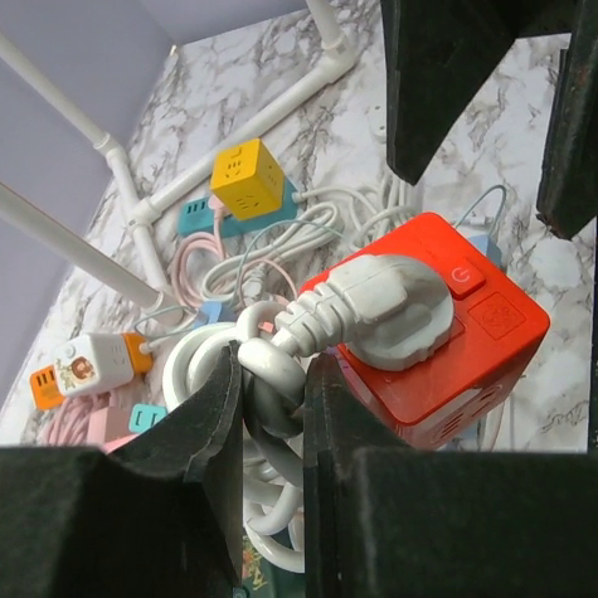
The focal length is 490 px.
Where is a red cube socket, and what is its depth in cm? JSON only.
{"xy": [428, 402], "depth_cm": 14.0}
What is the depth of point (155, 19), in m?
0.906
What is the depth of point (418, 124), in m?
0.209
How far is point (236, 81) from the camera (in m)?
0.785
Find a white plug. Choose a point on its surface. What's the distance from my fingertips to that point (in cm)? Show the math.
Where the fingertips would meet: at (286, 364), depth: about 14.9 cm
White plug: at (384, 305), depth: about 12.8 cm
Ahead = object depth - fingertip depth = 12.8 - 14.9 = -2.1 cm
Right of the fingertips: about 2.6 cm
Down from the fingertips: about -1.8 cm
Straight-line distance = sqrt(ahead^2 + right^2 + down^2) = sqrt((-2.1)^2 + 2.6^2 + (-1.8)^2) = 3.8 cm
